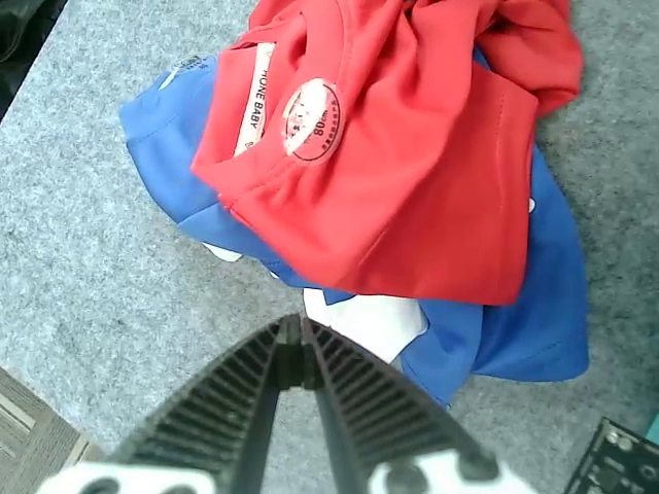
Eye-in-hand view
What's the camera's distance to the white garment at pixel (366, 321)?
A) 0.244 m B) 0.442 m

A

What's the 3D distance the white garment at pixel (366, 321) to the spot at pixel (239, 187)?
A) 0.103 m B) 0.058 m

A

Which one is closer to the lens, the spot at pixel (174, 307) or the spot at pixel (642, 388), in this image?
A) the spot at pixel (642, 388) B) the spot at pixel (174, 307)

A

0.1 m — is the spot at pixel (645, 83) closer than that to the camera?
A) No B) Yes

A

